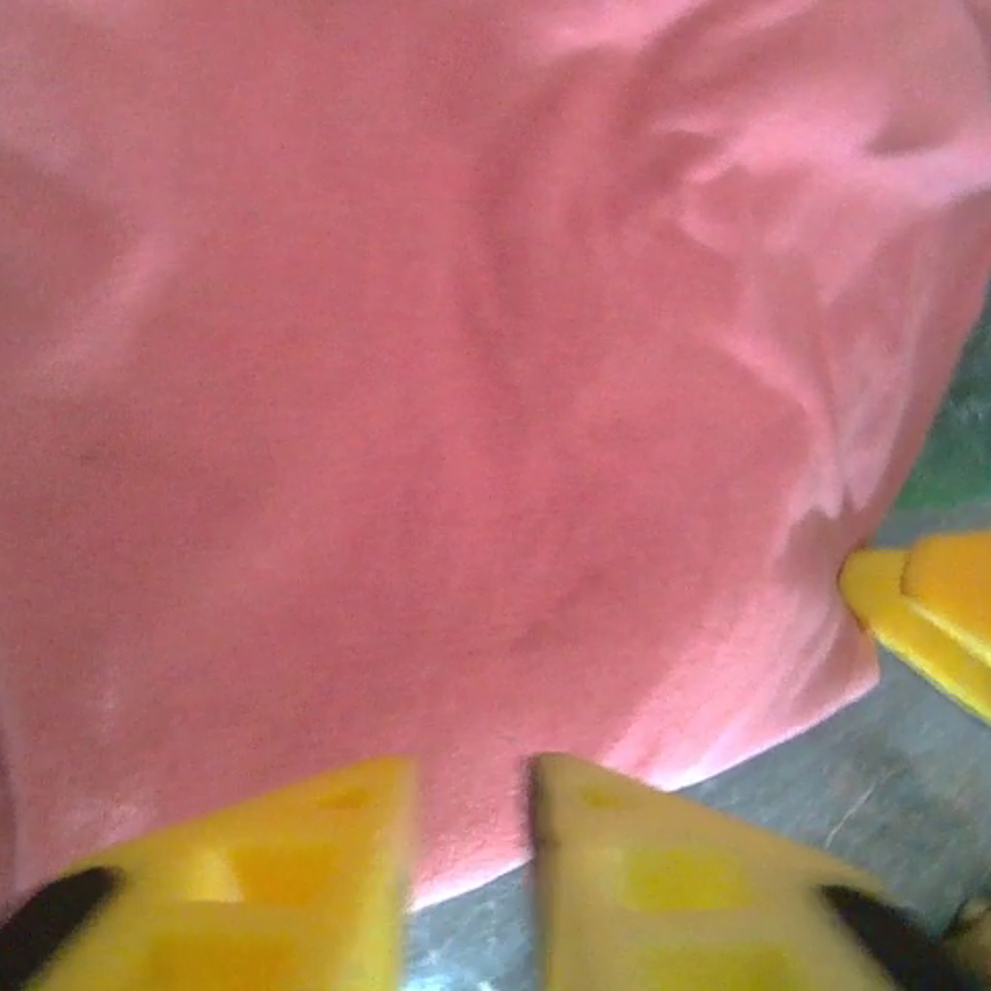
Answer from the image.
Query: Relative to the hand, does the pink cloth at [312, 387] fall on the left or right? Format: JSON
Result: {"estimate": "left"}
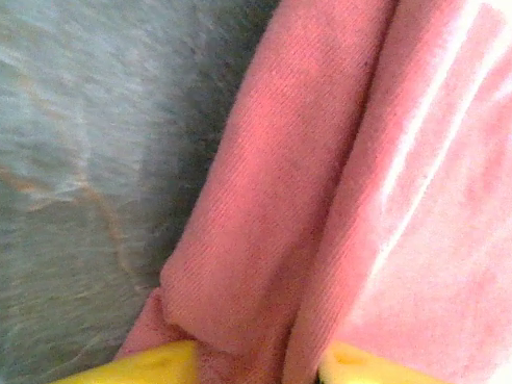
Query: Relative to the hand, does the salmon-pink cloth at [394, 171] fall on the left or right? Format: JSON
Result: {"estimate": "right"}
